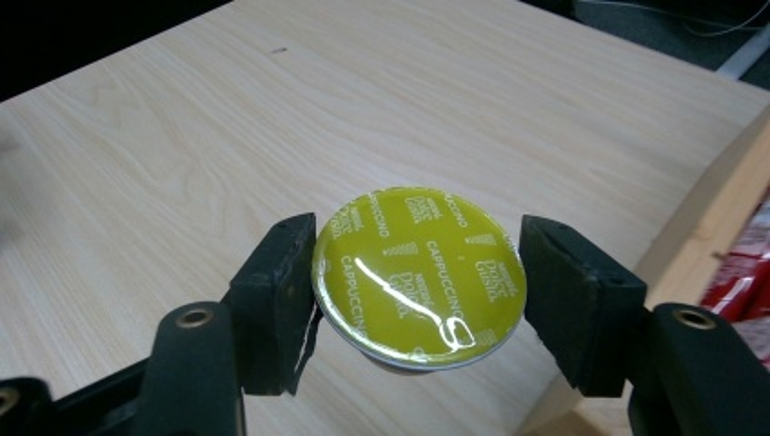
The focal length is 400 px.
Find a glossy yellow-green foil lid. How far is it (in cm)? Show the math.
Position in the image: (420, 284)
Edge pixels: (313, 278), (523, 278)
Apparent size = 523 − 313 = 210 px
Physical size ≈ 4.4 cm
Depth = focal length × physical size ÷ apparent size = 400 × 4.4 ÷ 210 = 8.4 cm
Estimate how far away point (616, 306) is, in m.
0.067
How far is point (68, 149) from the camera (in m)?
0.285
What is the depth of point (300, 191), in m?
0.257
